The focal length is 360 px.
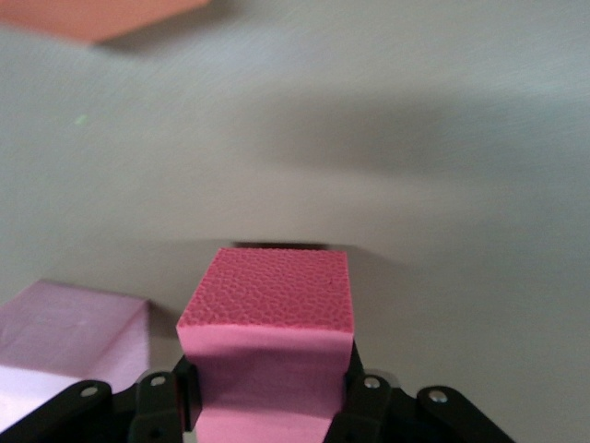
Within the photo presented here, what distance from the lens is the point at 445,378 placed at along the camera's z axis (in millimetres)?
207

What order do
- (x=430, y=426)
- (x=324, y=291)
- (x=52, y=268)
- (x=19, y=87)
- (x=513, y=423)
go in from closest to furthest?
(x=430, y=426)
(x=324, y=291)
(x=19, y=87)
(x=52, y=268)
(x=513, y=423)

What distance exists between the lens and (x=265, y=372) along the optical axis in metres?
0.128

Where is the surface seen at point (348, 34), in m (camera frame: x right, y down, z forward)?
(0.021, -0.079, 0.147)

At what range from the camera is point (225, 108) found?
16.0 cm

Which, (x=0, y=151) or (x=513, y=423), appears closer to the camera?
(x=0, y=151)

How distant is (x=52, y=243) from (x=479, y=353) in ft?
0.794

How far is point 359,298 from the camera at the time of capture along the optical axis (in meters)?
0.191

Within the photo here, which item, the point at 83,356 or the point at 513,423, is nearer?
the point at 83,356

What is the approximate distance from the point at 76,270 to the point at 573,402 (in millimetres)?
294

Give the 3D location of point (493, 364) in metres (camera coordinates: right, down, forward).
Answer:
(0.111, 0.079, 0.201)

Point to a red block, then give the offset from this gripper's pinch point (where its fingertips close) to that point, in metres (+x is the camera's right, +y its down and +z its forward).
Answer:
(268, 333), offset (0.000, -0.026, -0.044)

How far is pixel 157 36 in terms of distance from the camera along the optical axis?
151 mm

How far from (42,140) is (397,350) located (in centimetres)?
21.3

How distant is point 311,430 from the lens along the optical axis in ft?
0.460

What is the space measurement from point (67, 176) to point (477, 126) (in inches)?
7.71

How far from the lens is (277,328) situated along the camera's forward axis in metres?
0.120

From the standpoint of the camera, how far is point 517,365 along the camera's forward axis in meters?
0.201
